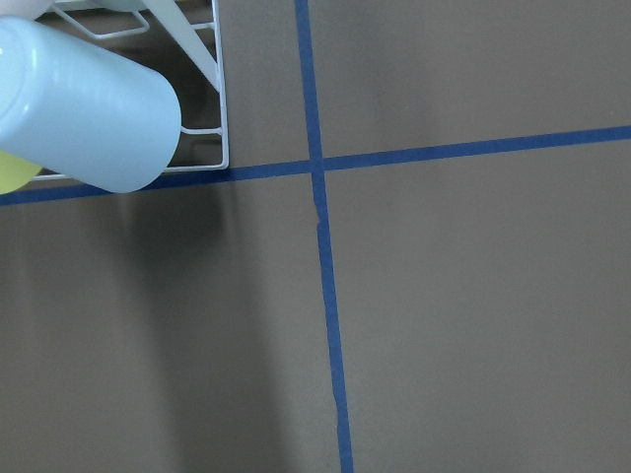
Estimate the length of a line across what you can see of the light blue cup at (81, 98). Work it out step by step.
Actual size ≈ 6.4 cm
Opposite edges: (53, 171), (101, 49)
Size in the image = √((101 - 53)² + (171 - 49)²) = 131 px
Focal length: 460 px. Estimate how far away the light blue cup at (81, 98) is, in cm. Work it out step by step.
Depth = focal length × actual size / size in the image = 460 × 6.4 / 131 = 22.5 cm
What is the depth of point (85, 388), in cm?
35.4
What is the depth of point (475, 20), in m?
0.340
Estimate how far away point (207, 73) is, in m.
0.306
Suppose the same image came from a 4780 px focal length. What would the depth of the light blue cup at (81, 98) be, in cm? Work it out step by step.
Depth = focal length × actual size / size in the image = 4780 × 6.4 / 131 = 233.5 cm
